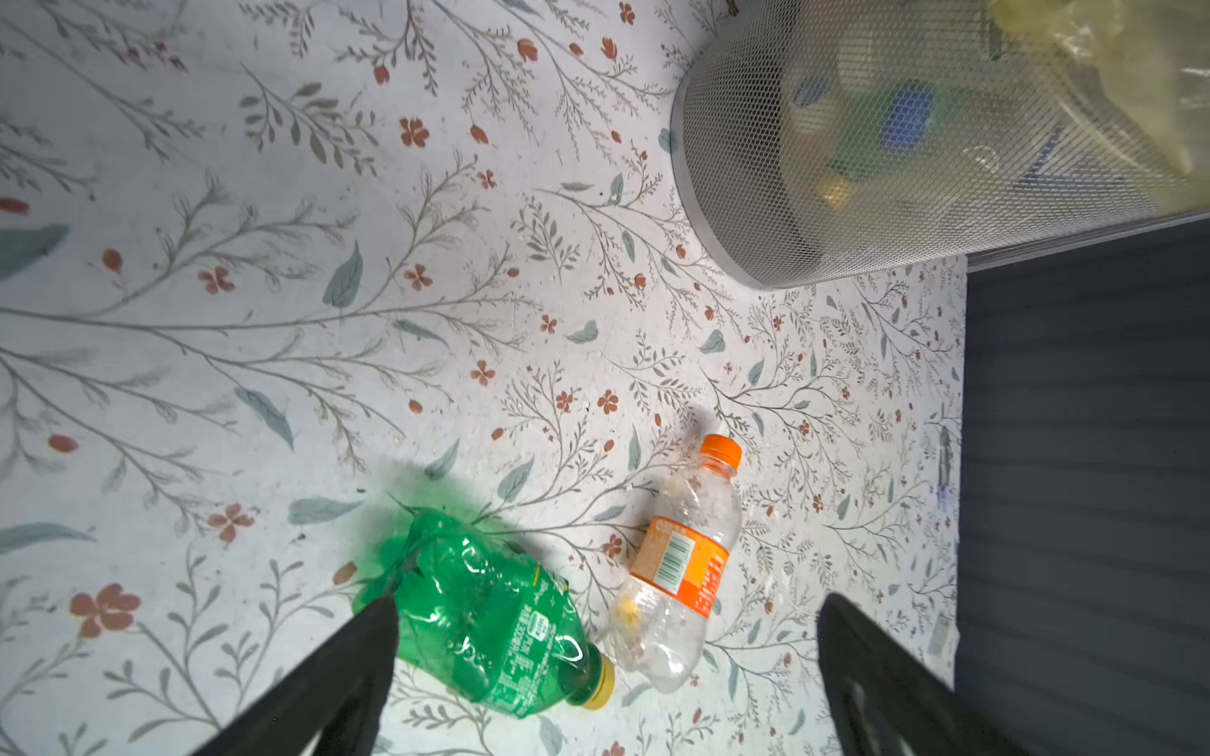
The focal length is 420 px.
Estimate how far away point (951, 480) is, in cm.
62.5
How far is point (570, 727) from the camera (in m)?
0.273
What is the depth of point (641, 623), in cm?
26.2
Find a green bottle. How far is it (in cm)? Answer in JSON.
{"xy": [489, 620], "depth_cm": 21.1}
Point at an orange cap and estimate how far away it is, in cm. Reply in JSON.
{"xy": [720, 447], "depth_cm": 30.8}
